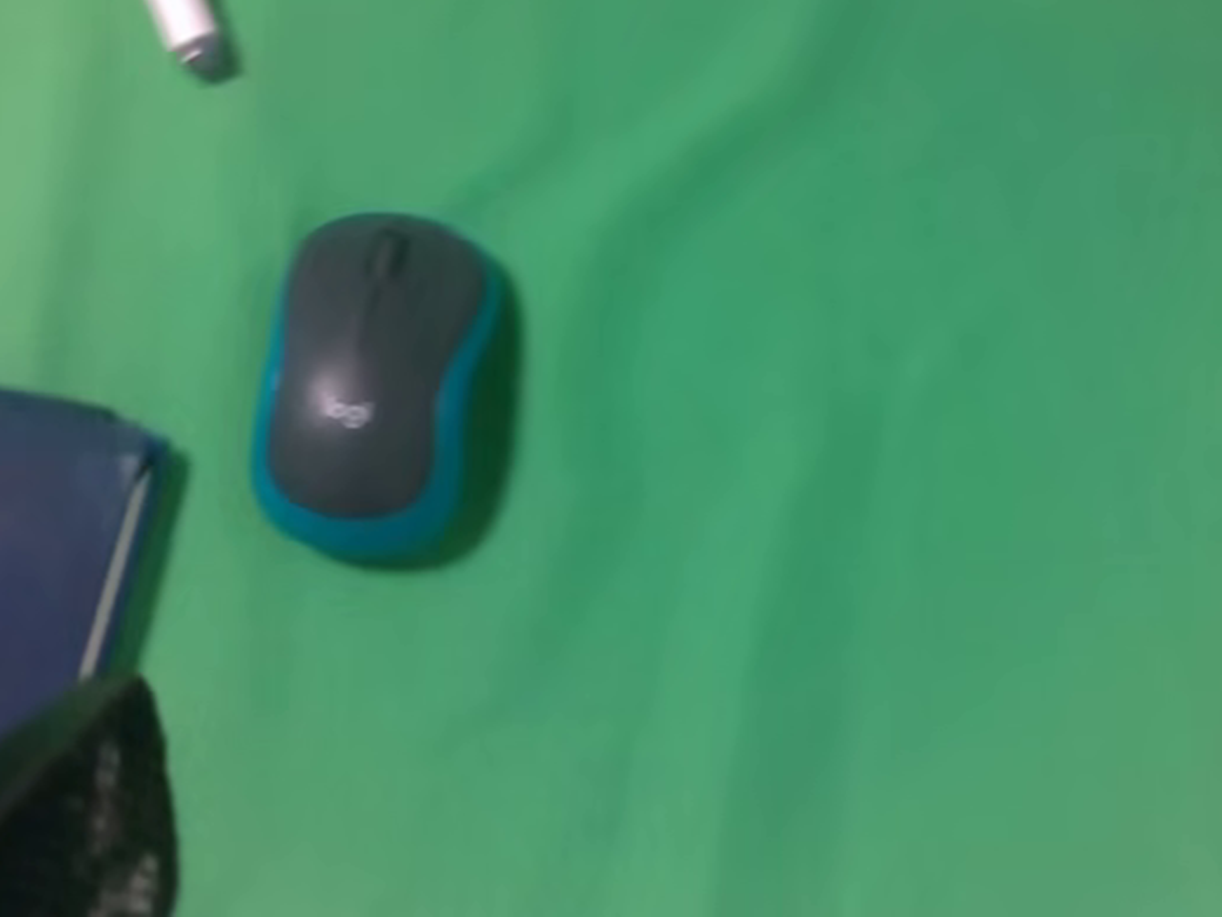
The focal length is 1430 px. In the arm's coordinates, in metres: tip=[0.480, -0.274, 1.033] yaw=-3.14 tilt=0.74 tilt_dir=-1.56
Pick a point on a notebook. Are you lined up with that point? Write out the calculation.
Notebook: pixel (36, 487)
Where the gripper would land if lowered vertically: (649, 818)
Error right in the picture ~ -0.165 m
Error up in the picture ~ 0.085 m
Picture right, in the arm's axes = (cos(yaw), sin(yaw)) = (cos(-3.14), sin(-3.14)) = (-1.000, -0.002)
Picture up, in the arm's axes = (-sin(yaw), cos(yaw)) = (0.002, -1.000)
Move = error right * picture right + error up * picture up = -0.165 * (-1.000, -0.002) + 0.085 * (0.002, -1.000) = (0.165, -0.085) m
Target = tip + move = (0.480, -0.274) + (0.165, -0.085) = (0.645, -0.359) m
Distance to move = sqrt(0.165**2 + (-0.085)**2) = 0.186 m
Lined up (within 0.02 m)? 0.186 >= 0.02, so no
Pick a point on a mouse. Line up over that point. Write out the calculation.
Mouse: pixel (386, 318)
Where the gripper would land if lowered vertically: (649, 818)
Error right in the picture ~ -0.071 m
Error up in the picture ~ 0.126 m
Picture right, in the arm's axes = (cos(yaw), sin(yaw)) = (cos(-3.14), sin(-3.14)) = (-1.000, -0.002)
Picture up, in the arm's axes = (-sin(yaw), cos(yaw)) = (0.002, -1.000)
Move = error right * picture right + error up * picture up = -0.071 * (-1.000, -0.002) + 0.126 * (0.002, -1.000) = (0.071, -0.126) m
Target = tip + move = (0.480, -0.274) + (0.071, -0.126) = (0.551, -0.400) m
Distance to move = sqrt(0.071**2 + (-0.126)**2) = 0.145 m
Lined up already (within 0.02 m)? 0.145 >= 0.02, so no
